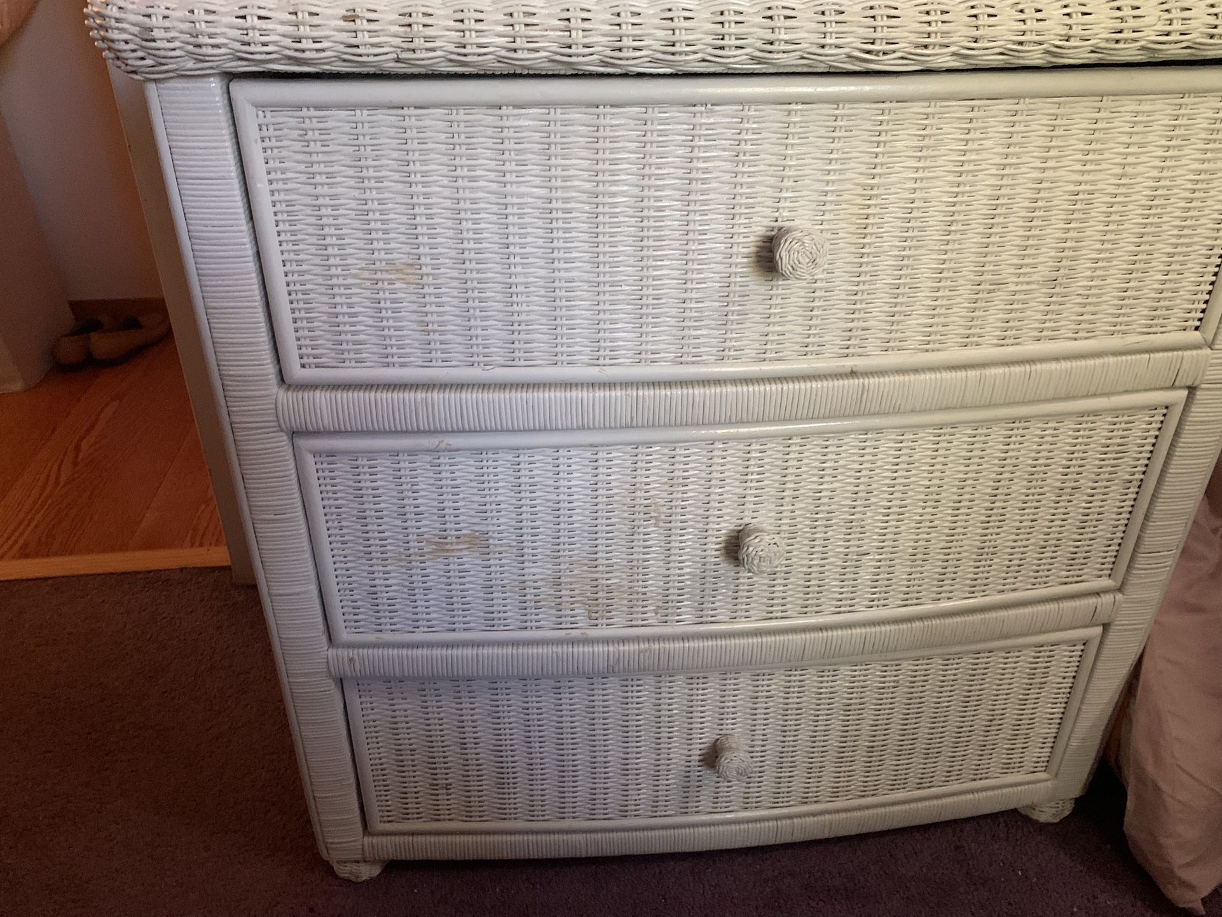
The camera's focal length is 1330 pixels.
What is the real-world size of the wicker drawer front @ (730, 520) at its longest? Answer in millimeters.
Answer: Approximately 663 mm.
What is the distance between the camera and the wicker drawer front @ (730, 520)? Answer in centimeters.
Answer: That's 105.4 cm.
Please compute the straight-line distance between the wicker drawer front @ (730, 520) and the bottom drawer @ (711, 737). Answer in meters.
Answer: They're about 0.226 m apart.
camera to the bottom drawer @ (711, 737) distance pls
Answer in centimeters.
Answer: About 116.6 cm.
